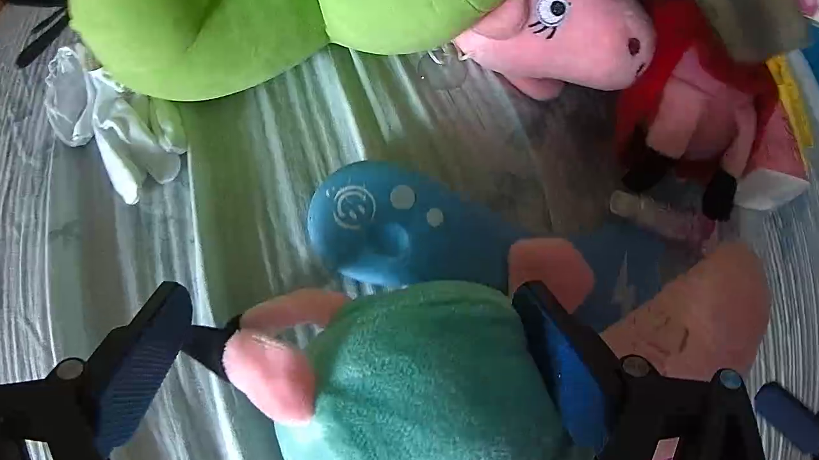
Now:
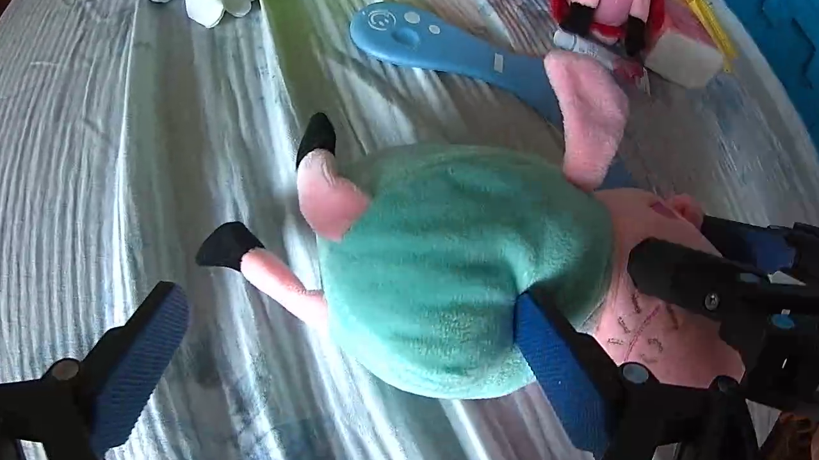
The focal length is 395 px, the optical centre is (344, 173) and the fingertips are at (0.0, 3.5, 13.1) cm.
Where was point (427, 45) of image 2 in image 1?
[422, 249]
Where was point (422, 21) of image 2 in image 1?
[417, 202]
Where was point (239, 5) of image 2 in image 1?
[163, 166]
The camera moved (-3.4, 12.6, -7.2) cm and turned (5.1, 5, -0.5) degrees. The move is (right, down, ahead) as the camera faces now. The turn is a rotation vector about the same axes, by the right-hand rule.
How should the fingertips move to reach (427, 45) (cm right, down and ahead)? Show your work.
Same point in image 1: (422, 249)
Lens distortion: small
Corrected for the turn = (422, 249) rotated by (-5.1, -5, 0.5) degrees = (387, 285)
Shift in y = 285 - 45 = 240 px
Pixels from centre = 285 - 173 = 112 px
Depth = (focal length * move down - pixels from centre * move ahead) / shift = (395 * 12.6 - 112 * (-7.2)) / 240 = (4977 - (-806.4)) / 240 = 5783.4 / 240 = 24.1 cm
Right of the camera ≈ 5.3 cm
Down from the camera ≈ -8.2 cm
From the fingertips = (right, down, depth) - fingertips = (5.3, -8.2, 24.1) - (0.0, 3.5, 13.1) = (5.3, -11.7, 11.0) cm
Would the fingertips close on that exact spot? no
